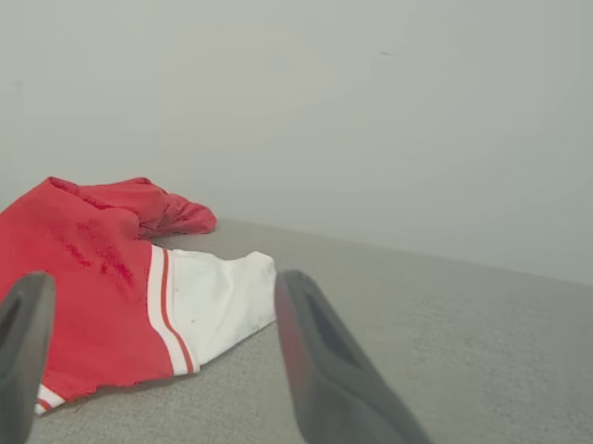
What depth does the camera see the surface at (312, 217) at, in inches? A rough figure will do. 31 in
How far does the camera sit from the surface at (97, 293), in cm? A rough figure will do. 35 cm
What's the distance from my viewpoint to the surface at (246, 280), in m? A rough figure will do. 0.41 m
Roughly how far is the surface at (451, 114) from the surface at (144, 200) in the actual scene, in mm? 406 mm
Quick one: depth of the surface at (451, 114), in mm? 702 mm
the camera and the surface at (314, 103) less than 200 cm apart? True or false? true
